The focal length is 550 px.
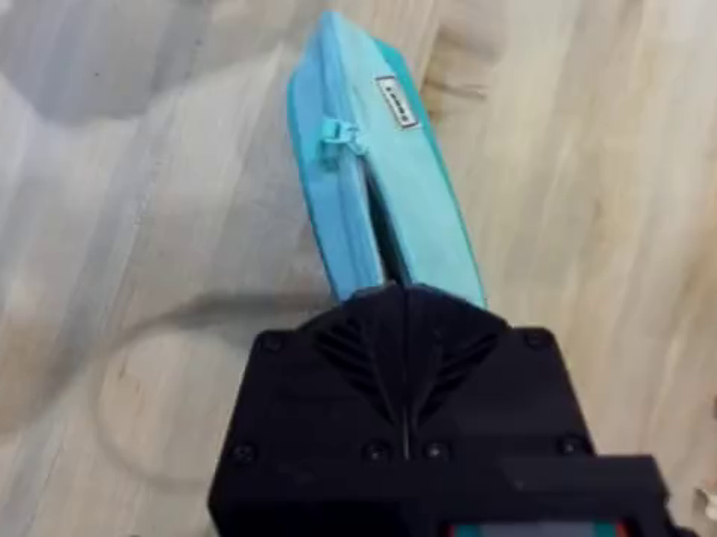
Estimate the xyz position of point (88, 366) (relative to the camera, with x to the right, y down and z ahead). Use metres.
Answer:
(-0.157, 0.057, 0.334)

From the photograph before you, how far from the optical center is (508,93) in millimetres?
365

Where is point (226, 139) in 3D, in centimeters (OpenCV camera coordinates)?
(-8.1, -8.0, 34.3)

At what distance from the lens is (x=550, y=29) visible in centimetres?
36.9

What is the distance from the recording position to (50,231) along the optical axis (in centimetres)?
33.2

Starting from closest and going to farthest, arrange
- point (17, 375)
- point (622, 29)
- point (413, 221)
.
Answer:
1. point (413, 221)
2. point (17, 375)
3. point (622, 29)

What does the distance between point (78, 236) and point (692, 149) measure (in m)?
0.417

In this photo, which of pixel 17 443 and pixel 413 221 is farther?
pixel 17 443

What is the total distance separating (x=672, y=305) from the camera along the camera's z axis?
379mm

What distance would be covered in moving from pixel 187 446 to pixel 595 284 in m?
0.288

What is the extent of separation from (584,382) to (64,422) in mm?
330

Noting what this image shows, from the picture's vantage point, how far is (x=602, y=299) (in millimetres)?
373

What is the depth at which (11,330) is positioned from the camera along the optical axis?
12.97 inches

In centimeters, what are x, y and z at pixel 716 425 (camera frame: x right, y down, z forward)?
(26.2, 11.6, 38.3)

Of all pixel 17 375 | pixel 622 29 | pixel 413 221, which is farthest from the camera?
pixel 622 29

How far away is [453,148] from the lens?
0.360 m

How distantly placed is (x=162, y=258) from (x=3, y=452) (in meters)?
0.140

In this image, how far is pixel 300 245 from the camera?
1.144 ft

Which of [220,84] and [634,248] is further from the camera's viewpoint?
[634,248]

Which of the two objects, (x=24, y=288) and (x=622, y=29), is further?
(x=622, y=29)

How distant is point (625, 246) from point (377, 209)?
0.214 meters

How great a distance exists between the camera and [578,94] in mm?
371

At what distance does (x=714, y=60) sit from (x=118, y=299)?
44.4 centimetres
